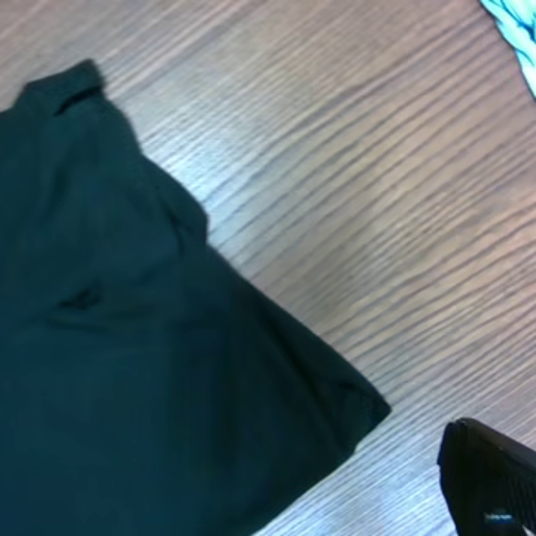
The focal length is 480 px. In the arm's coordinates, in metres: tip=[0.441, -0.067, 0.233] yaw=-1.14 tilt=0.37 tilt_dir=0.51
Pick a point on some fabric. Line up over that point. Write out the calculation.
Fabric: at (6, 289)
Spot straight below the gripper: (225, 295)
Offset right in the picture ≈ -0.153 m
Offset up in the picture ≈ 0.002 m
Picture right, in the arm's axes = (cos(yaw), sin(yaw)) = (cos(-1.14), sin(-1.14)) = (0.418, -0.909)
Picture up, in the arm's axes = (-sin(yaw), cos(yaw)) = (0.909, 0.418)
Move = offset right * picture right + offset up * picture up = -0.153 * (0.418, -0.909) + 0.002 * (0.909, 0.418) = (-0.062, 0.140) m
Goal = tip + move = (0.441, -0.067) + (-0.062, 0.140) = (0.379, 0.073) m
Length of the move = sqrt((-0.062)^2 + 0.140^2) = 0.153 m
Lined up before the move (within 0.02 m)? 0.153 >= 0.02, so no
